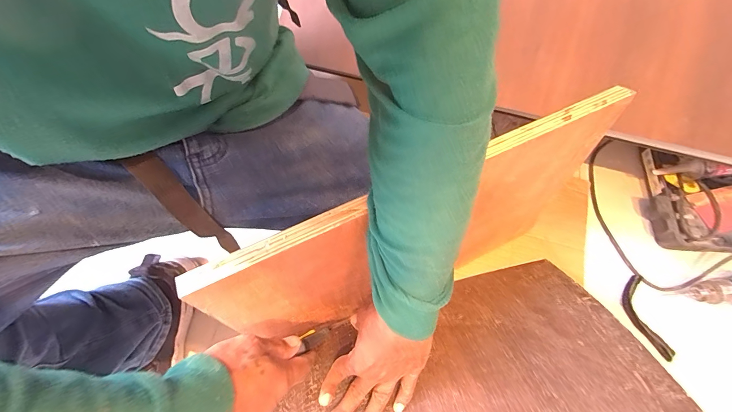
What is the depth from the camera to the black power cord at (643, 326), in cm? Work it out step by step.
Opposite edges: (631, 275), (668, 361)
Real size across the line of sight ≈ 16.3 cm
Size in the image = √((668 - 631)² + (361 - 275)²) = 94 px
Focal length ≈ 330 px
Distance = focal length × real size / size in the image = 330 × 16.3 / 94 = 57.2 cm
